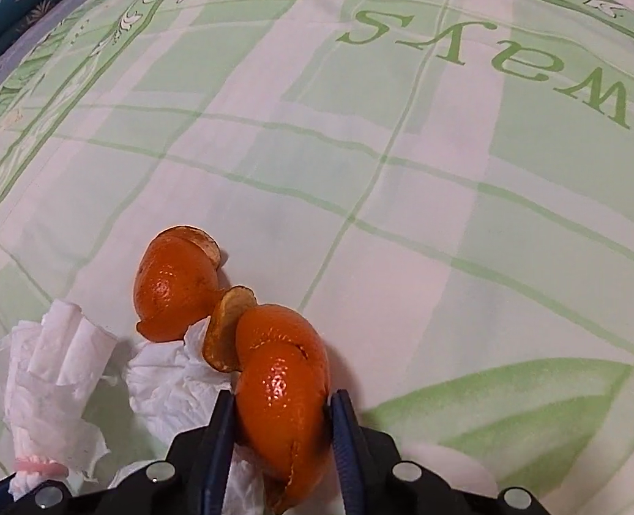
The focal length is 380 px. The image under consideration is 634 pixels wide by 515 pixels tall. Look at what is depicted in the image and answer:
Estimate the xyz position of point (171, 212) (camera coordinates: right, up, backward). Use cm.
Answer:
(-8.8, 2.9, -21.8)

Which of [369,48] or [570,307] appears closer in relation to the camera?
[570,307]

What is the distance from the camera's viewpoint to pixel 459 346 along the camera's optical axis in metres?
0.145

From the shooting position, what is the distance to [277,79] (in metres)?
0.251

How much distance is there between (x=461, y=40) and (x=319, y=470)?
0.278 m

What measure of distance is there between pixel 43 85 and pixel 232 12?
0.361m

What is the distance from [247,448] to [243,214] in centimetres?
12.8

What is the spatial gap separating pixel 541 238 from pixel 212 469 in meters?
0.166

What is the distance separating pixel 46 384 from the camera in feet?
0.392

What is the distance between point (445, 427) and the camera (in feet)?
0.431

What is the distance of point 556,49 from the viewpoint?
0.207 m

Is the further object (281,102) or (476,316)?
(281,102)

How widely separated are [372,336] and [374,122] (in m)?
0.126

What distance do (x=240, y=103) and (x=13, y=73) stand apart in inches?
31.32

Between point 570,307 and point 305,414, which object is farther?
point 570,307

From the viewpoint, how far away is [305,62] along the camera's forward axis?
0.253 m

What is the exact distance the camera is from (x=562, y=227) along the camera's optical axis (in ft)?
0.510

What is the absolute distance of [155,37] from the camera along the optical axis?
0.359m

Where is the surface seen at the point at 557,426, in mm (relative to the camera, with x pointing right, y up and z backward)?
(100, -64, -119)

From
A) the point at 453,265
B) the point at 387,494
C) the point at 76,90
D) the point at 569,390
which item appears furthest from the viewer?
the point at 76,90

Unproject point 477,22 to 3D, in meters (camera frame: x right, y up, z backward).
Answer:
(0.127, 0.186, -0.233)

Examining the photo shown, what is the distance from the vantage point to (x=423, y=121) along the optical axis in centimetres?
20.2

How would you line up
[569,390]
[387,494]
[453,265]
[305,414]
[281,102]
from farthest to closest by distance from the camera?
[281,102] → [453,265] → [569,390] → [305,414] → [387,494]
